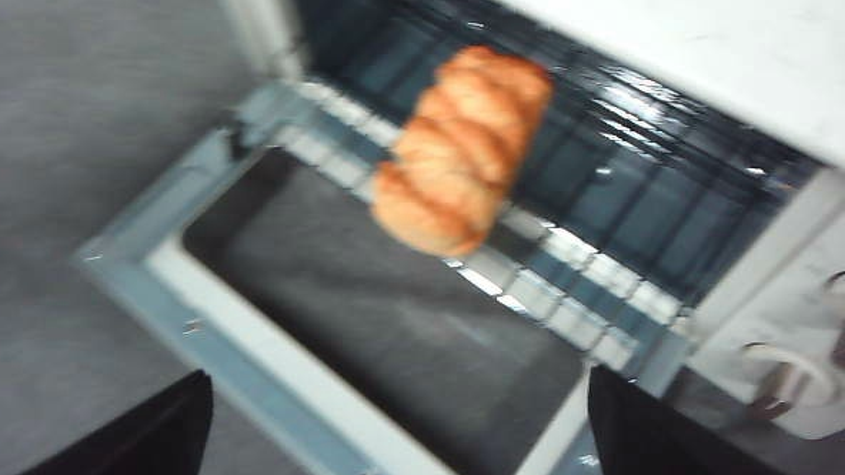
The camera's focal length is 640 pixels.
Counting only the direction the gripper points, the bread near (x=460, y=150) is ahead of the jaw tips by 16.9 cm.
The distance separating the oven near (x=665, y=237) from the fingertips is 28.8 cm.
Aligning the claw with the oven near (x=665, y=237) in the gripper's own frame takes 15.1 cm right and 6.2 cm down.
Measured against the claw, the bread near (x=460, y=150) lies right.
